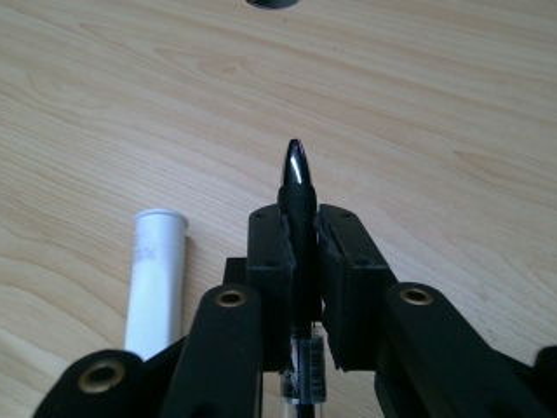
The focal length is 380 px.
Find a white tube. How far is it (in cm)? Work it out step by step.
Location: (154, 310)
Edge pixels: (132, 282), (182, 287)
Apparent size = √((182 - 132)² + (287 - 282)²) = 50 px
True size ≈ 2.2 cm
Distance from the camera = focal length × true size / apparent size = 380 × 2.2 / 50 = 16.7 cm
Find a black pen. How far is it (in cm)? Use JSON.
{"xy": [301, 375], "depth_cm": 9.3}
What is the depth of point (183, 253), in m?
0.181
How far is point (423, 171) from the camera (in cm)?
21.4
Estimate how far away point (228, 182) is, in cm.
21.7
